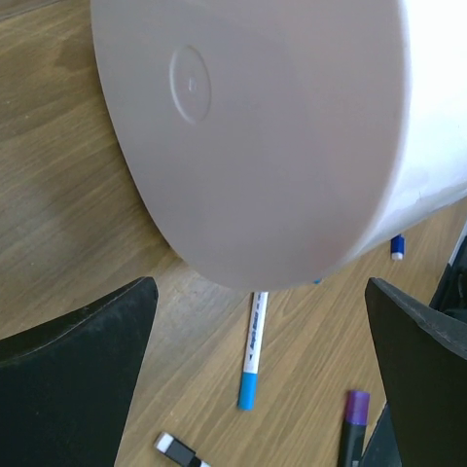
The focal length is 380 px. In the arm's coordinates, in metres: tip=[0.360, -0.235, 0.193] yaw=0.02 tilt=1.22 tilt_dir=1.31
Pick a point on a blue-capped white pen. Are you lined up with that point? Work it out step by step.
Blue-capped white pen: at (259, 304)
Going straight down, the gripper lands at: (126, 309)
Error right in the picture ≈ 0.115 m
Error up in the picture ≈ 0.010 m
Picture right, in the arm's axes = (cos(yaw), sin(yaw)) = (cos(0.02), sin(0.02)) = (1.000, 0.020)
Picture up, in the arm's axes = (-sin(yaw), cos(yaw)) = (-0.020, 1.000)
Move = error right × picture right + error up × picture up = 0.115 × (1.000, 0.020) + 0.010 × (-0.020, 1.000) = (0.115, 0.012) m
Target = tip + move = (0.360, -0.235) + (0.115, 0.012) = (0.475, -0.223) m
Distance to move = √(0.115² + 0.012²) = 0.116 m
Lined up (within 0.02 m)? 0.116 ≥ 0.02, so no
